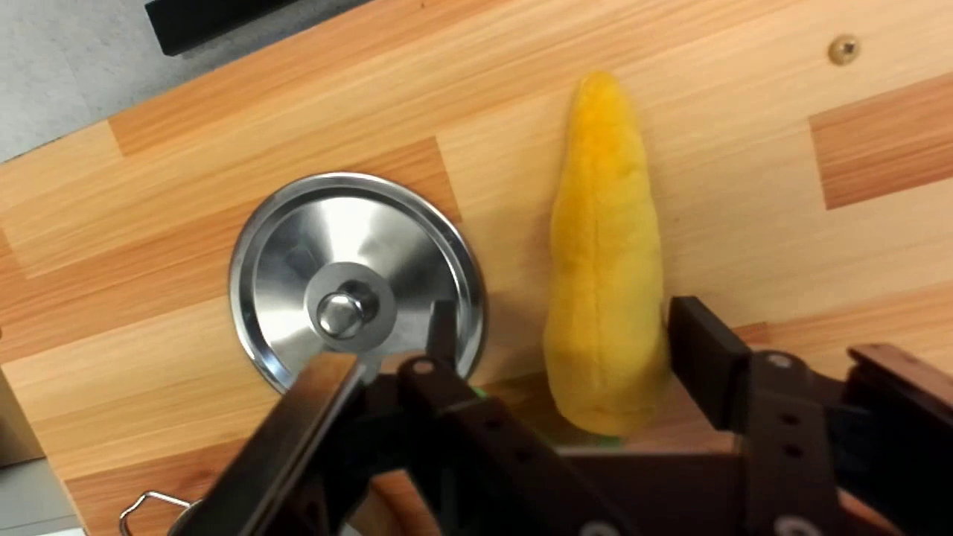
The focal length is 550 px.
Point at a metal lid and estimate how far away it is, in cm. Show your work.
Pixel: (348, 257)
Edges: (346, 172), (362, 357)
Span in pixels = sqrt((362 - 346)**2 + (357 - 172)**2) = 186 px
Actual span ~ 6.7 cm
Depth = focal length * actual span / span in pixels = 550 * 6.7 / 186 = 19.8 cm
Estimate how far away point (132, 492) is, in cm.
24.2
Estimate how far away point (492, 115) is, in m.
0.18
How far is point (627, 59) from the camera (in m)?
0.17
